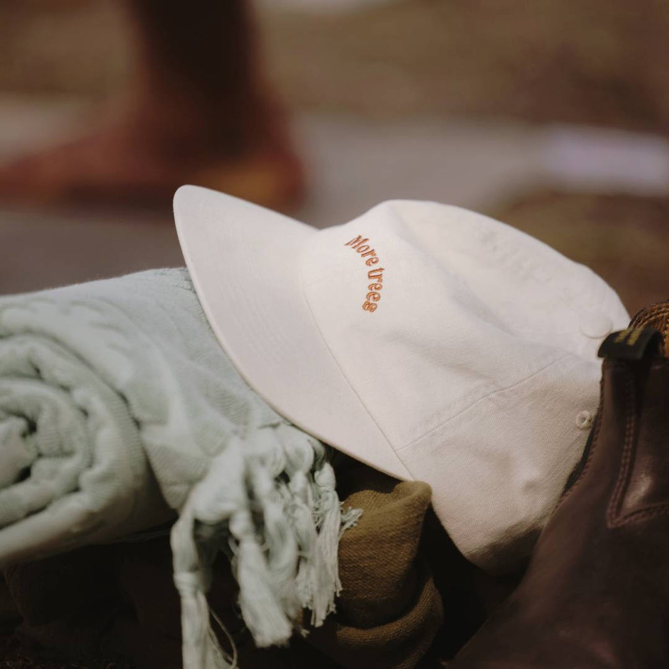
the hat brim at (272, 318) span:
18.7 cm.
